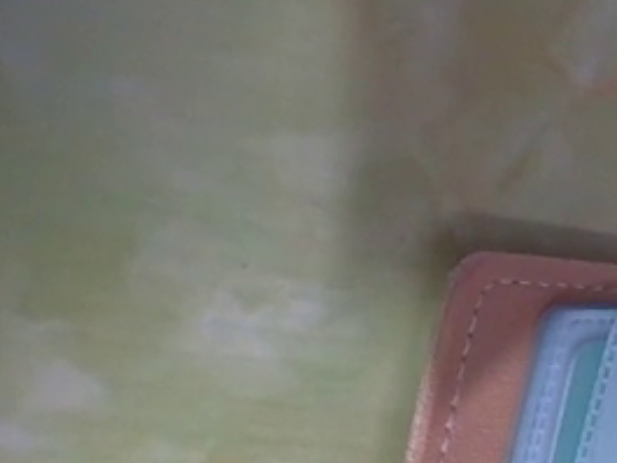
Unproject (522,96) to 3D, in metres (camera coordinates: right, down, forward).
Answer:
(0.025, -0.015, 0.106)

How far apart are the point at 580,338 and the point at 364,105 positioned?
38 mm

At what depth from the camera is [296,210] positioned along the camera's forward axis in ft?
0.315

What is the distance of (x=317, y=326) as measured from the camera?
0.100m

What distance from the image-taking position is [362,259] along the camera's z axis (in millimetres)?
101

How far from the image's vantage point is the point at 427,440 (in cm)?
10.5

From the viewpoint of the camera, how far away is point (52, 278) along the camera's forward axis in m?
0.086

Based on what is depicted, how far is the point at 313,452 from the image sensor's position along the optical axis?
103 millimetres

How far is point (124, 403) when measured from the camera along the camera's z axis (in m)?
0.092

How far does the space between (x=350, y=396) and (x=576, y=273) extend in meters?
0.031

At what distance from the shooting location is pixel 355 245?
10.0 cm

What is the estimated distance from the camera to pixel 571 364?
106 mm

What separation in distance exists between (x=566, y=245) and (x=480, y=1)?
0.033 meters

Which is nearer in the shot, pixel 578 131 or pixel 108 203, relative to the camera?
pixel 108 203

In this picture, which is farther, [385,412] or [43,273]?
[385,412]

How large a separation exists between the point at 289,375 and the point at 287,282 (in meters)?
0.011

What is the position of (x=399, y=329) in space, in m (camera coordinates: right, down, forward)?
(0.011, 0.011, 0.105)

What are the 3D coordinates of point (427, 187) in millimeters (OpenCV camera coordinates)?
(13, -5, 103)

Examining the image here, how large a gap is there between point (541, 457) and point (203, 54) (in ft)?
0.201

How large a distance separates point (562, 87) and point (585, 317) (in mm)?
27
